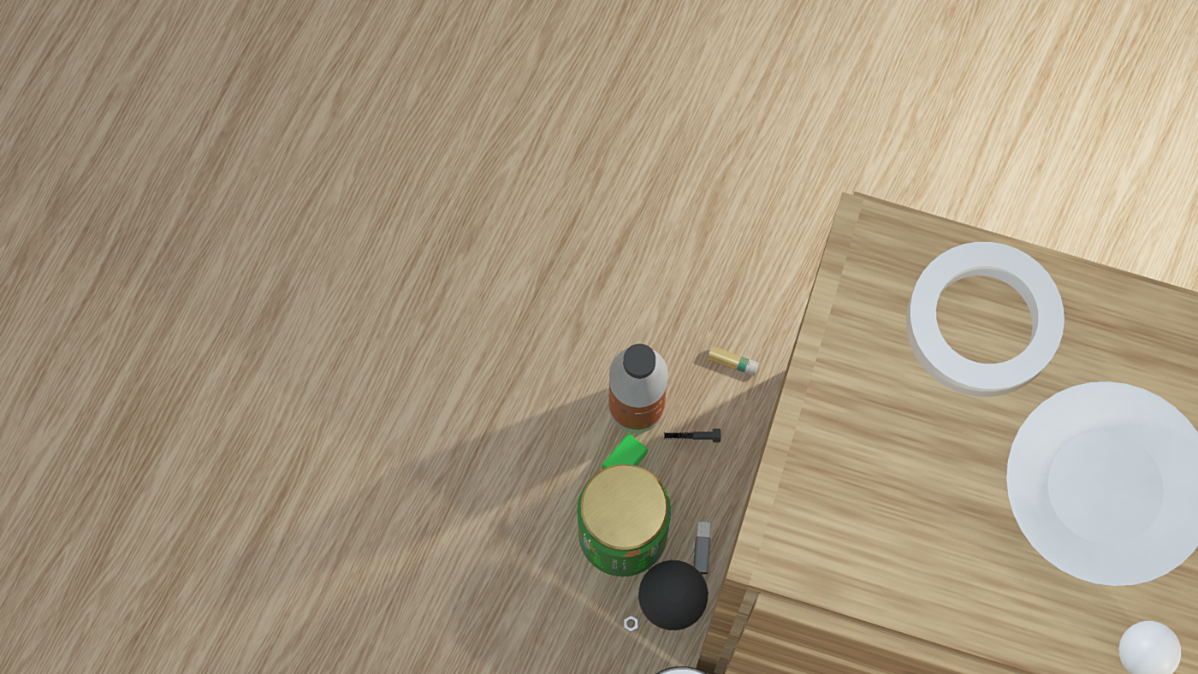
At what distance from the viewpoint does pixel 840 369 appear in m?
1.61

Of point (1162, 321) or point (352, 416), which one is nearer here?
point (1162, 321)

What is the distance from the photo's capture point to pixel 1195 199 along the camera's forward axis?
2204 mm

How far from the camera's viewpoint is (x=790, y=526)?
1.58 meters

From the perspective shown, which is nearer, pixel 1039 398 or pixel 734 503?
pixel 1039 398

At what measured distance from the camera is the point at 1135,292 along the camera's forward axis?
1.63m

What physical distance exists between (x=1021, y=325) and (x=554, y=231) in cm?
68.3

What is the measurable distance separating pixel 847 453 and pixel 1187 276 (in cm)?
72.8

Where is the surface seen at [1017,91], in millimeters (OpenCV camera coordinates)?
(433, -253, 2236)

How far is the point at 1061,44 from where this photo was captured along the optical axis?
2251 millimetres

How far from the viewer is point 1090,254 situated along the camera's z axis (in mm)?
2188

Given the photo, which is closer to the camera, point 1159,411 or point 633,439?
point 1159,411

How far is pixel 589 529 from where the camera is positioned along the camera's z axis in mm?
1975

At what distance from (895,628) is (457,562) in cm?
64.4

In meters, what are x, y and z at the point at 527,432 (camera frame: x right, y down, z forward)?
(-0.071, 0.094, 2.137)

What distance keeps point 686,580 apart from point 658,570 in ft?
0.10

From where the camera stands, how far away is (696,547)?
2092mm
